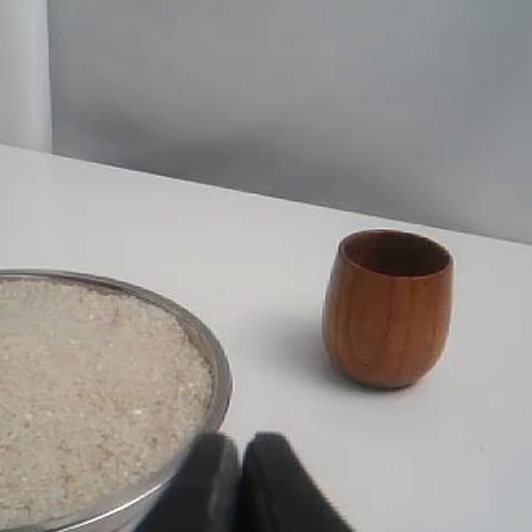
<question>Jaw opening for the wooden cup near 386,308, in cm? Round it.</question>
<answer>7 centimeters</answer>
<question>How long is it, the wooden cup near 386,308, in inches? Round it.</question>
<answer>4 inches</answer>
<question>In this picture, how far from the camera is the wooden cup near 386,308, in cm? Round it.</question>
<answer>44 centimeters</answer>
